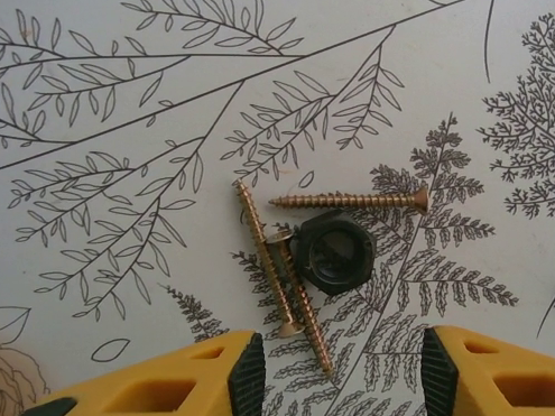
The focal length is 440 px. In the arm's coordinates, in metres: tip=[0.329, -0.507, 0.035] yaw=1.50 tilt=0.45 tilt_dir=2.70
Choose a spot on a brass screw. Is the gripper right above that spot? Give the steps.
Brass screw: at (290, 327)
Where the gripper would land: (329, 319)
Gap right in the image ≈ -0.010 m
Gap up in the image ≈ -0.001 m
Image right, in the arm's axes = (cos(yaw), sin(yaw)) = (cos(1.50), sin(1.50)) = (0.071, 0.997)
Image up, in the arm's axes = (-sin(yaw), cos(yaw)) = (-0.997, 0.071)
Move = gap right × image right + gap up × image up = -0.010 × (0.071, 0.997) + (-0.001) × (-0.997, 0.071) = (0.000, -0.010) m
Goal = tip + move = (0.329, -0.507) + (0.000, -0.010) = (0.329, -0.517) m
Distance to move = √(0.000² + (-0.010)²) = 0.010 m
Lined up (within 0.02 m)? 0.010 < 0.02, so yes
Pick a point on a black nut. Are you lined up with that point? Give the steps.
Black nut: at (333, 247)
Where the gripper would land: (329, 319)
Gap right in the image ≈ 0.001 m
Gap up in the image ≈ 0.019 m
Image right, in the arm's axes = (cos(yaw), sin(yaw)) = (cos(1.50), sin(1.50)) = (0.071, 0.997)
Image up, in the arm's axes = (-sin(yaw), cos(yaw)) = (-0.997, 0.071)
Move = gap right × image right + gap up × image up = 0.001 × (0.071, 0.997) + 0.019 × (-0.997, 0.071) = (-0.019, 0.002) m
Goal = tip + move = (0.329, -0.507) + (-0.019, 0.002) = (0.310, -0.505) m
Distance to move = √((-0.019)² + 0.002²) = 0.019 m
Lined up (within 0.02 m)? 0.019 < 0.02, so yes
